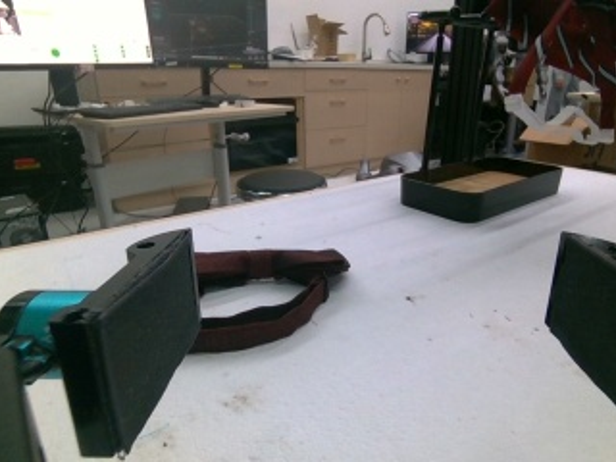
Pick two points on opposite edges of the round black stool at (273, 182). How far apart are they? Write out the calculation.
Actual size ≈ 29.8 cm
Edges: (237, 189), (317, 175)
Apparent size = √((317 − 237)² + (189 − 175)²) = 81 px
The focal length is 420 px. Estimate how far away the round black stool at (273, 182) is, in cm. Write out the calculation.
Depth = focal length × actual size / apparent size = 420 × 29.8 / 81 = 154.5 cm
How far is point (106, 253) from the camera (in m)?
0.334
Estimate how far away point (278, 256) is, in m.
0.282
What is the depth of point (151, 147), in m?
2.319
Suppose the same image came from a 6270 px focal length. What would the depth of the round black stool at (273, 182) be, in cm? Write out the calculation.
Depth = focal length × actual size / apparent size = 6270 × 29.8 / 81 = 2306.7 cm
